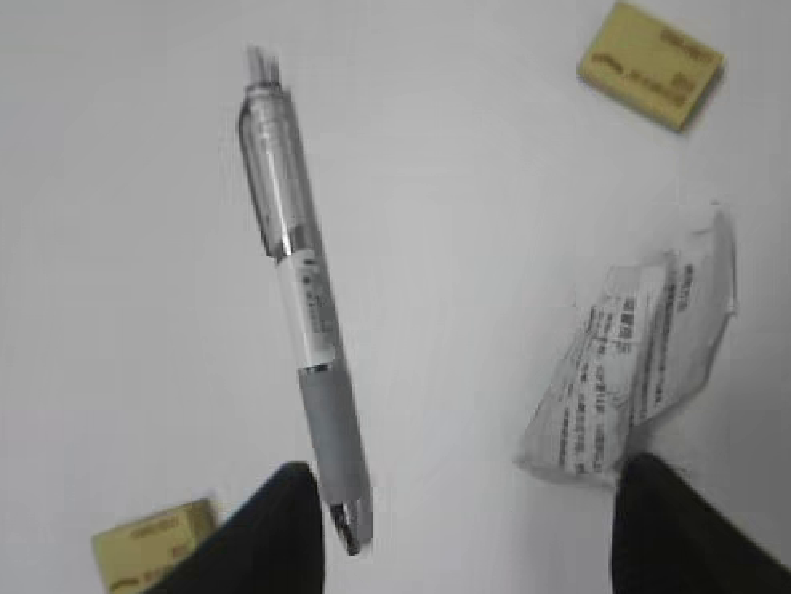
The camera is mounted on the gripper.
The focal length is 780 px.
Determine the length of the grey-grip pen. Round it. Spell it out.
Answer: Six inches.
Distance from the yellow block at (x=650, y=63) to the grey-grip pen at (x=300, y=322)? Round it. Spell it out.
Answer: Five inches.
